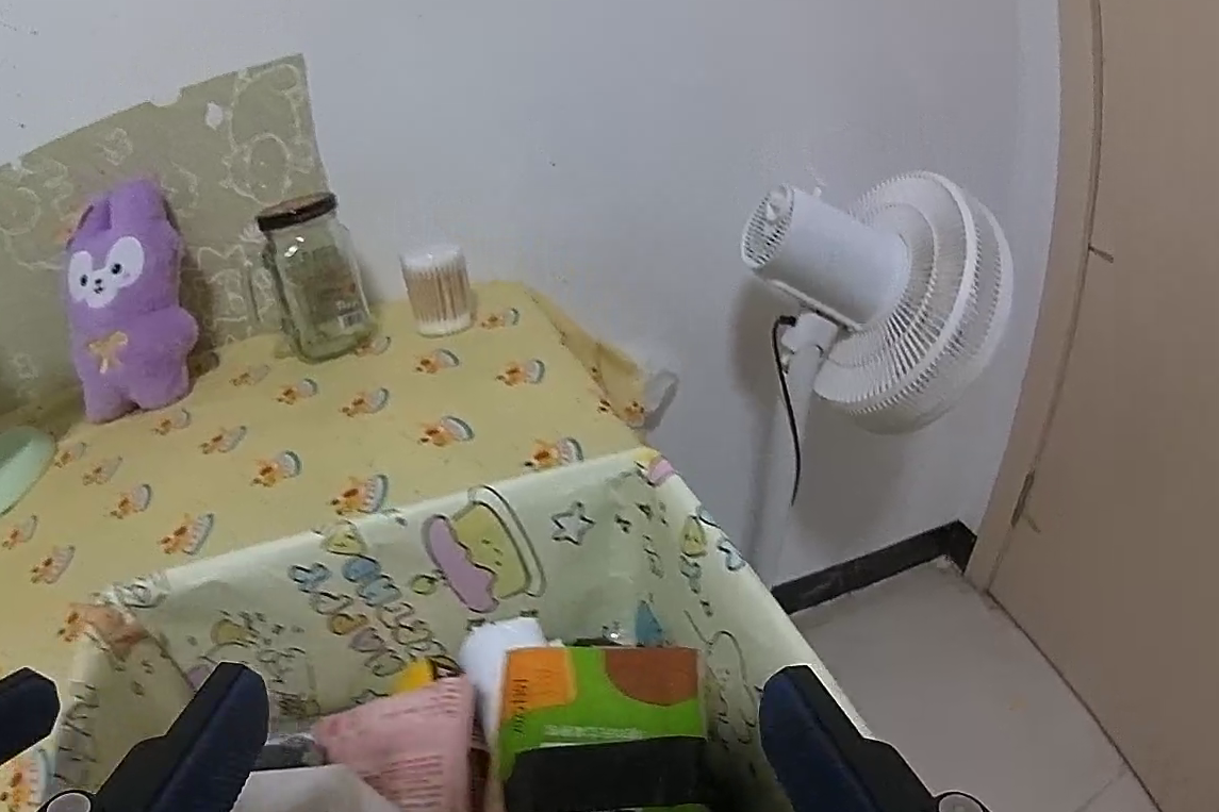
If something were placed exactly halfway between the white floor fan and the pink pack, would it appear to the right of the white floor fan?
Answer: no
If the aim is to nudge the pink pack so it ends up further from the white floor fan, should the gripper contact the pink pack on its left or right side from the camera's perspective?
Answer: right
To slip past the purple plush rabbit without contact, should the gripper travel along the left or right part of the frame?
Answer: right
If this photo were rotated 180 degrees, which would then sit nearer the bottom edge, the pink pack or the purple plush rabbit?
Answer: the purple plush rabbit
